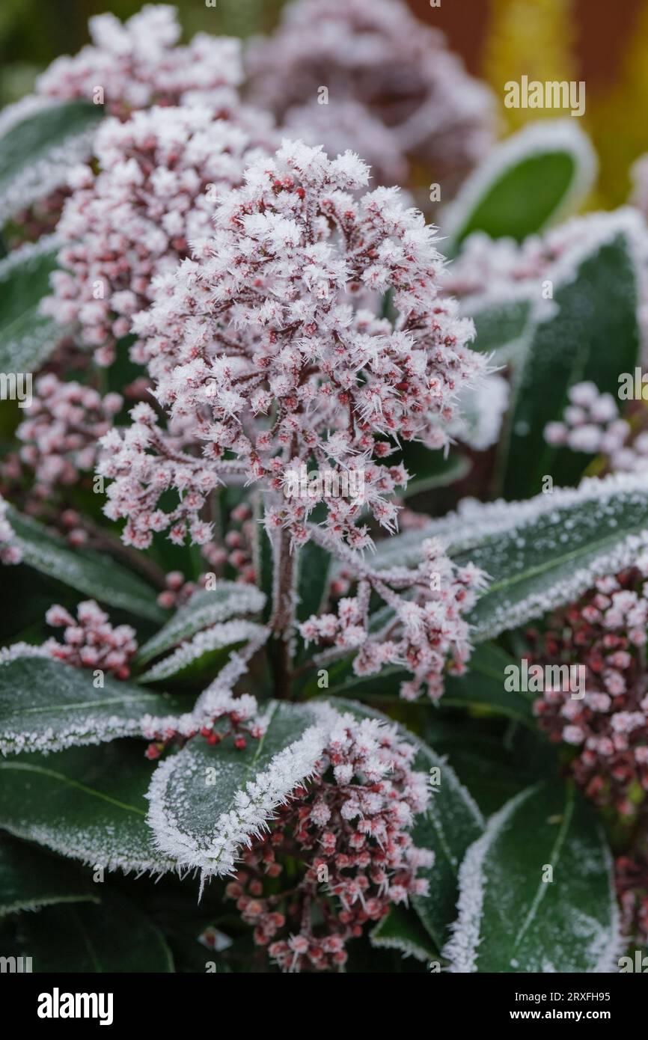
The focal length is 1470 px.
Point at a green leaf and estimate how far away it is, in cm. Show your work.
Position in the image: (571, 363)
Edge pixels: (512, 496), (621, 221)
Span in the image = √((621 − 512)² + (496 − 221)²) = 296 px
Actual span ≈ 6.4 cm
Distance = focal length × actual span / span in the image = 1470 × 6.4 / 296 = 31.8 cm
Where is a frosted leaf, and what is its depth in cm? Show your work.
Position in the image: (436, 828)
Edge pixels: (402, 726), (442, 944)
Span in the image = √((442 − 402)² + (944 − 726)²) = 222 px
Actual span ≈ 4.0 cm
Distance = focal length × actual span / span in the image = 1470 × 4.0 / 222 = 26.5 cm
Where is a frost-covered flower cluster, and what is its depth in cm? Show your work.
Position in the image: (295, 351)
Edge pixels: (144, 544), (397, 197)
Span in the image = √((397 − 144)² + (544 − 197)²) = 429 px
Actual span ≈ 6.7 cm
Distance = focal length × actual span / span in the image = 1470 × 6.7 / 429 = 23.0 cm
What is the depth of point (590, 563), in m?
0.259
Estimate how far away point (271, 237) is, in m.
0.223
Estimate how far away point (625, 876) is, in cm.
28.4
